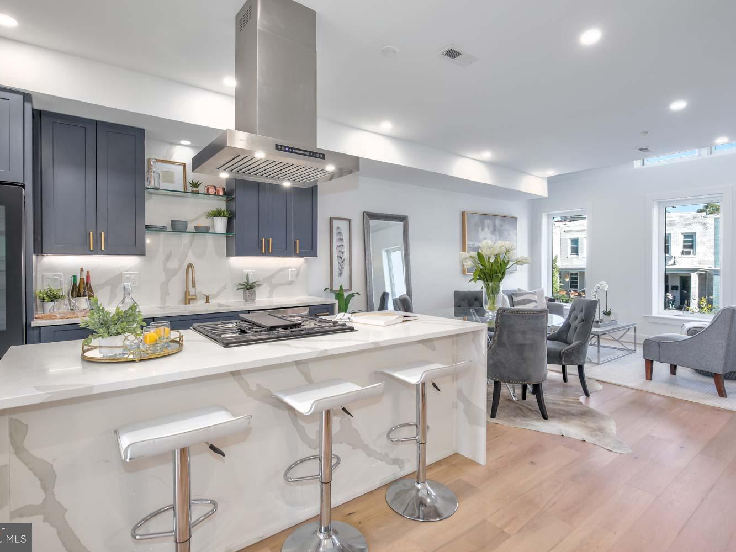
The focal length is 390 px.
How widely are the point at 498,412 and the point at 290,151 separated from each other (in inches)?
107

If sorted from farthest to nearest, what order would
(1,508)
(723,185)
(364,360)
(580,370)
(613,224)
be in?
(613,224) → (723,185) → (580,370) → (364,360) → (1,508)

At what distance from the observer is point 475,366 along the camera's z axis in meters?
2.61

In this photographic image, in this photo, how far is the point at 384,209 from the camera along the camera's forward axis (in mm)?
5356

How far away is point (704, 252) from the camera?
5740mm

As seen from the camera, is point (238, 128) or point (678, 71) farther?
point (678, 71)

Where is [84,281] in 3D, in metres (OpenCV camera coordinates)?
(-2.34, 0.05, 3.18)

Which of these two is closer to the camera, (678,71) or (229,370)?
(229,370)

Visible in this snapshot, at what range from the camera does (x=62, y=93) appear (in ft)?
8.59

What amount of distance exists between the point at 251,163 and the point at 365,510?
2012 millimetres

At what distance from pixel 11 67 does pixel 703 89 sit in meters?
5.15

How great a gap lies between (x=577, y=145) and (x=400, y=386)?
13.3 ft

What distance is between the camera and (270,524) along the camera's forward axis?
1.87 meters

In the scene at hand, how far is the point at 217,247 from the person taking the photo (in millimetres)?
3959

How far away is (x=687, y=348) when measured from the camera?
398 centimetres

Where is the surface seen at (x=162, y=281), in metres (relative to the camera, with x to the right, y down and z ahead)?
(-1.93, 0.05, 3.64)

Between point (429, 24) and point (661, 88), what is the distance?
87.5 inches

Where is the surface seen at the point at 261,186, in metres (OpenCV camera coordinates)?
(-1.07, -0.89, 3.91)

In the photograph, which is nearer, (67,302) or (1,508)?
(1,508)

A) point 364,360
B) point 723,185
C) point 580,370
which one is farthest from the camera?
point 723,185

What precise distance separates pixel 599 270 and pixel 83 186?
7.09 m

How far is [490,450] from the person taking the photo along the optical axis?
2759 mm

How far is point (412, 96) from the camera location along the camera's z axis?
3388mm
